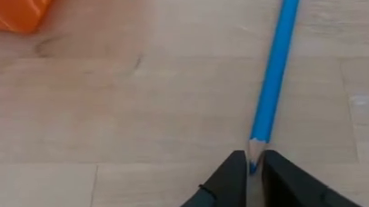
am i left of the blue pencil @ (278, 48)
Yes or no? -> yes
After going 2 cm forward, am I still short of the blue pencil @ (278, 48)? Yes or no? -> yes
